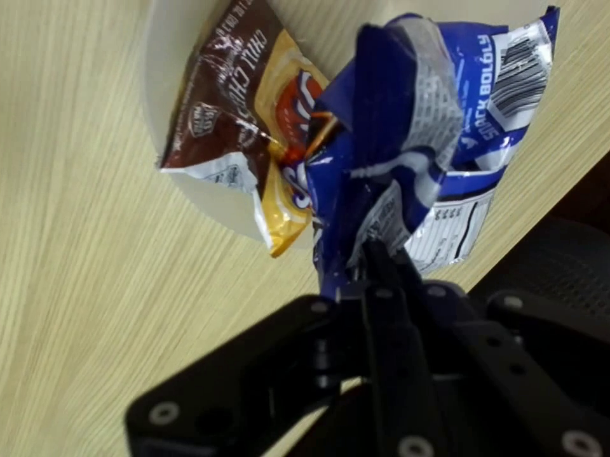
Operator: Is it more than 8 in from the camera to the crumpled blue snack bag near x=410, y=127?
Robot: no
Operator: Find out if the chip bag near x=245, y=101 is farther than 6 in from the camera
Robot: yes
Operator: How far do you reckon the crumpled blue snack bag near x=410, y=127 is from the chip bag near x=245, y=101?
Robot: Somewhere around 4.9 in.
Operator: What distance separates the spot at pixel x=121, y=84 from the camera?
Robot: Its depth is about 11.0 in.
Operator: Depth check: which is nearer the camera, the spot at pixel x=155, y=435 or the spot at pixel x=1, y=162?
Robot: The nearer one is the spot at pixel x=155, y=435.
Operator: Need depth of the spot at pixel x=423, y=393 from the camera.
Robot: Maybe 3.2 in.
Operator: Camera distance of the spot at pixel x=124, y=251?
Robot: About 14.4 in from the camera.
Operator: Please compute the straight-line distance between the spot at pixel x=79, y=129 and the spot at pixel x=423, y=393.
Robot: About 11.2 in.
